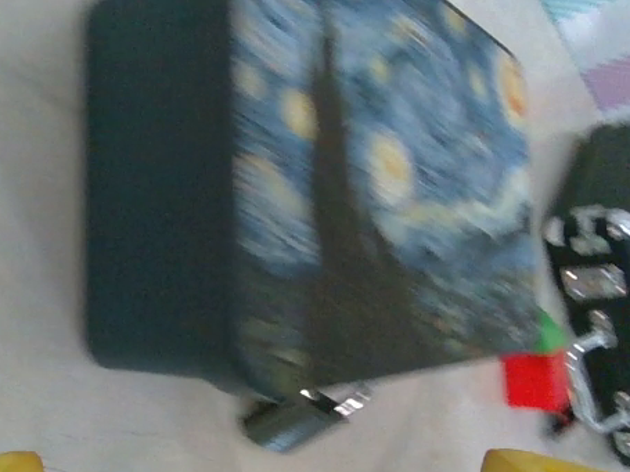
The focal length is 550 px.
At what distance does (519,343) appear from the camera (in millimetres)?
221

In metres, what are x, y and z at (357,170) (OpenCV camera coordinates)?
(0.011, -0.017, 0.148)

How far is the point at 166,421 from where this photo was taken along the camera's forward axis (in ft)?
0.58

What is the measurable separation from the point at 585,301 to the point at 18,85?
461mm

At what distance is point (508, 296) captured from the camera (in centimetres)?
21.6

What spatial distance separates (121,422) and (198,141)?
0.10 meters

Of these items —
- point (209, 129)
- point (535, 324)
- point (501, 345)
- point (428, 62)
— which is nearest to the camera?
point (209, 129)

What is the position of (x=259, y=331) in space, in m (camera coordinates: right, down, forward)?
(-0.012, 0.020, 0.114)

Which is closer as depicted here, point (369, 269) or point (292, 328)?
point (292, 328)

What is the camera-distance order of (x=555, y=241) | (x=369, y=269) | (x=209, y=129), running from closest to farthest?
(x=209, y=129), (x=369, y=269), (x=555, y=241)

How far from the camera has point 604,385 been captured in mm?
517

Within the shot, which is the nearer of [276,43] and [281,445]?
[276,43]

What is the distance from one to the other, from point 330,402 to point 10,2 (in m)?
0.17

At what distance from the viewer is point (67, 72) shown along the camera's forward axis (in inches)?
6.54

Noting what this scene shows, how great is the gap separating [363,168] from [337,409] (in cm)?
10.0

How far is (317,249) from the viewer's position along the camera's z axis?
0.13 m

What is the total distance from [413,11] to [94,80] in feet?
0.34

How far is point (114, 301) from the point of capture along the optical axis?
146mm

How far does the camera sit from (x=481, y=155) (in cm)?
21.0

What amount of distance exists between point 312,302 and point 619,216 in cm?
38.6

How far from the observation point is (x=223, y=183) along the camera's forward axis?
0.12 m

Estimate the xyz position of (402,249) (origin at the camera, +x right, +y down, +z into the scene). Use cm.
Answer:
(2.5, 0.4, 16.1)

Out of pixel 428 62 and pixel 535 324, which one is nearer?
pixel 428 62
